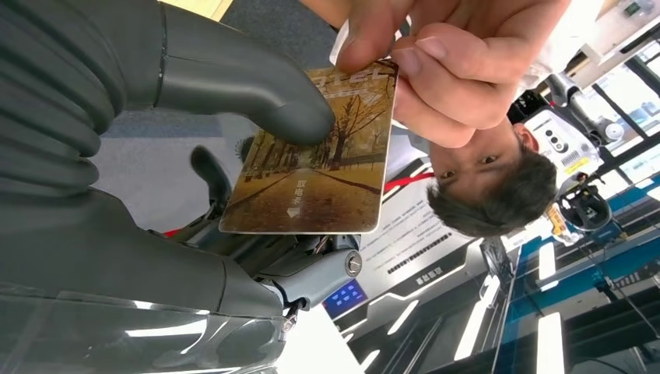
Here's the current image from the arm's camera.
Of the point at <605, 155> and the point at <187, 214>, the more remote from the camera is the point at <605, 155>.
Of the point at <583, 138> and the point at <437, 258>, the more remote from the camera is the point at <437, 258>.
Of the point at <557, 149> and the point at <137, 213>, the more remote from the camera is the point at <137, 213>.
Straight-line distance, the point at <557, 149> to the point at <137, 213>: 2.78 m.
